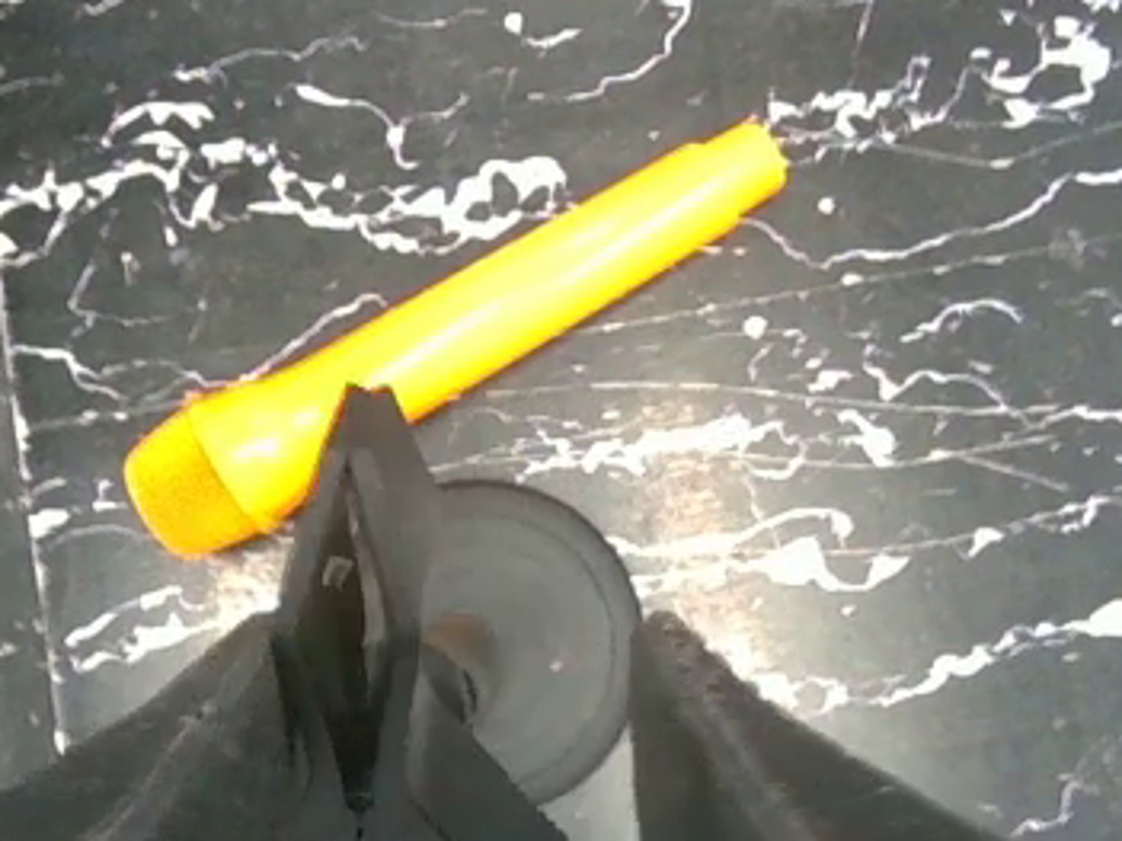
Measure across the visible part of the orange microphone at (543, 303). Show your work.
Actual span ≈ 23.1 cm
Edges: (142, 510), (782, 181)
Span in the image = √((782 − 142)² + (510 − 181)²) = 720 px
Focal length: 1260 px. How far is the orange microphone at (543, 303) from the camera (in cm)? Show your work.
Distance = focal length × actual span ÷ span in the image = 1260 × 23.1 ÷ 720 = 40.4 cm
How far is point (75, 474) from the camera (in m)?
0.434
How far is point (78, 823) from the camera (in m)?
0.084
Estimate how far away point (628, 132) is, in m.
0.433
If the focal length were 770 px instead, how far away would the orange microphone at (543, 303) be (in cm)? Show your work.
Distance = focal length × actual span ÷ span in the image = 770 × 23.1 ÷ 720 = 24.7 cm
